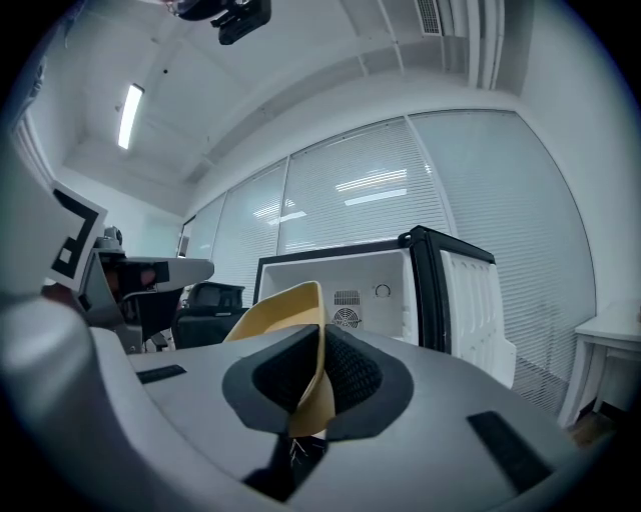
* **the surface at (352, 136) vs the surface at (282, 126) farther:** the surface at (282, 126)
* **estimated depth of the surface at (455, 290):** 20 centimeters
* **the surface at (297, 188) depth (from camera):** 116 centimeters
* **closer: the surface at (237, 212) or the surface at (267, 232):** the surface at (267, 232)
